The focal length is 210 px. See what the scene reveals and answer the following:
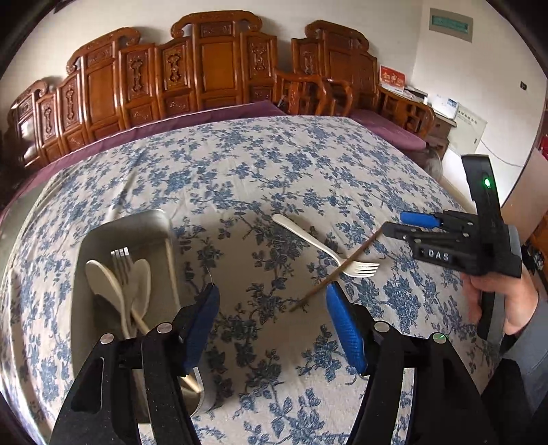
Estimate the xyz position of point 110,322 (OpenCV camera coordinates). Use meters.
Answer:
(-0.181, 0.100, 0.165)

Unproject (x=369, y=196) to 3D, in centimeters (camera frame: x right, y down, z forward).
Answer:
(16.8, -6.3, 33.7)

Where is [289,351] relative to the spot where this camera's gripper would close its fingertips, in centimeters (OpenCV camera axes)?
(1.5, 7.5, 4.3)

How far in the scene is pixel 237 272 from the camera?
22.7cm

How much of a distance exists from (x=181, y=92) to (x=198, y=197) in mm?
1010

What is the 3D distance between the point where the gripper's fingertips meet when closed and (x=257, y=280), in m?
0.095

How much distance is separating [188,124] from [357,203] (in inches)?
34.25

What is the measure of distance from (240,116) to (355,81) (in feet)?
3.087

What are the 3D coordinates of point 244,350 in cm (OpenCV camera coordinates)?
(-2.7, 10.8, 17.1)

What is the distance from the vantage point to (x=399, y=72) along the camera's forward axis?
1110 millimetres

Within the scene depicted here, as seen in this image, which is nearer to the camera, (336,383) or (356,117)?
(336,383)

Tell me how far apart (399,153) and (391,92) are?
1.068 meters

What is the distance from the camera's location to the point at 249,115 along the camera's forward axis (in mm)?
899

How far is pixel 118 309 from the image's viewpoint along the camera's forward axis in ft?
0.513

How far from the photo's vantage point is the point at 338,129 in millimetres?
555

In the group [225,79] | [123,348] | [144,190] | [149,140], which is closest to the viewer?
[123,348]

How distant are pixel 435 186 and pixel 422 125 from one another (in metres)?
0.977

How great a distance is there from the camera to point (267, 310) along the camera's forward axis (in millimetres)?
201

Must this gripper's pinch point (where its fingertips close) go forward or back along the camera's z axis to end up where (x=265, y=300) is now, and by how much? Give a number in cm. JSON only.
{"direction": "forward", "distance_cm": 7.7}

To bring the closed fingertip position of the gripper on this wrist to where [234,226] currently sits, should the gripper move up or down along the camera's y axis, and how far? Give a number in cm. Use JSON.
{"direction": "up", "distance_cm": 4.3}

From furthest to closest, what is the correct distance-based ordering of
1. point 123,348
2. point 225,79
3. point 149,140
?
1. point 225,79
2. point 149,140
3. point 123,348

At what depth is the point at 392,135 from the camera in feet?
2.844

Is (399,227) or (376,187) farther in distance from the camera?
(376,187)

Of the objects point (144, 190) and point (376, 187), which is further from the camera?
point (376, 187)

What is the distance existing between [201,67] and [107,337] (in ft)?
4.214

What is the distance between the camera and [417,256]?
6.64 inches

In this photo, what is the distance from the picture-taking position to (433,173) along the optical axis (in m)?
1.347
